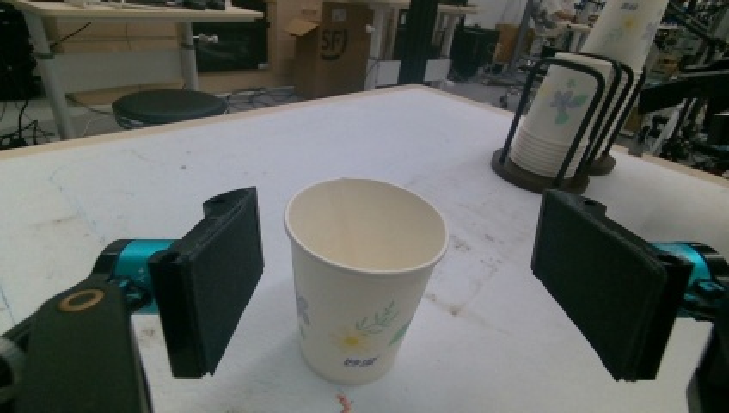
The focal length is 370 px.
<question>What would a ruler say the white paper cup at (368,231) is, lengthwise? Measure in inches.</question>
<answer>~3.8 inches</answer>
